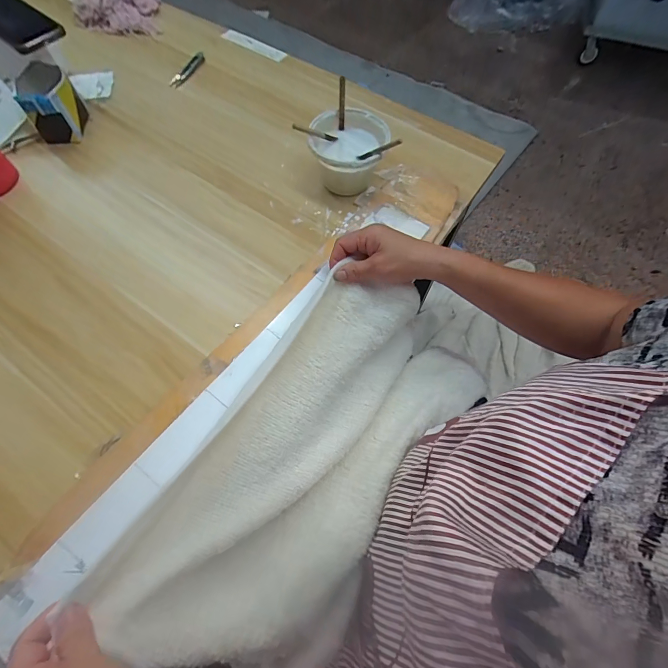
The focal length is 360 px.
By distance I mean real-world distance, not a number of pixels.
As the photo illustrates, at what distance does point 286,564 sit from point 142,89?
0.767 metres

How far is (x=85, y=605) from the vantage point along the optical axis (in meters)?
0.282

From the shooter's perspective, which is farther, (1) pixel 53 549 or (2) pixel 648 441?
(1) pixel 53 549

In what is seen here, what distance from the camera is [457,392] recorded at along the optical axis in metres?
0.487

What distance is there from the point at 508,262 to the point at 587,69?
52.61 inches

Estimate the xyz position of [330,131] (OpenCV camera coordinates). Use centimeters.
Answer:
(-0.5, -28.5, 51.3)

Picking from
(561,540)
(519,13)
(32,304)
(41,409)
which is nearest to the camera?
(561,540)

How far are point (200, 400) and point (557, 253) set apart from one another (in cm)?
148.1

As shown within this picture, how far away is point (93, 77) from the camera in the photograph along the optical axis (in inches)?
24.91

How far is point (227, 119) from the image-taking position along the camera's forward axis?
1.977 feet

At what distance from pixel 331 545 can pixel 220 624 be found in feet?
0.363

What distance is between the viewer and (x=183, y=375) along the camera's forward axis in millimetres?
420

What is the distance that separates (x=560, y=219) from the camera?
1.479m

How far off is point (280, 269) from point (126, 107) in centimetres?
42.4

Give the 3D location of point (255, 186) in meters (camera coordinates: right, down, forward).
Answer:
(-0.119, -0.224, 0.552)

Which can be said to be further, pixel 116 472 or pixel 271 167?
pixel 271 167

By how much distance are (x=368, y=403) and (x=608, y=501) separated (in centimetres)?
27.4

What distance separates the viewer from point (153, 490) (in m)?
0.361

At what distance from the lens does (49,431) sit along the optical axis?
393mm

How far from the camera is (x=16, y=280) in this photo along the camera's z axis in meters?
0.472

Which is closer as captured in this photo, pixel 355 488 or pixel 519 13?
pixel 355 488

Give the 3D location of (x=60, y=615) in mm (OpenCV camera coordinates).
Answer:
(-208, 214, 278)

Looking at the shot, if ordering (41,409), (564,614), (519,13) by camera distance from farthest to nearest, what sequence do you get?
(519,13) → (41,409) → (564,614)
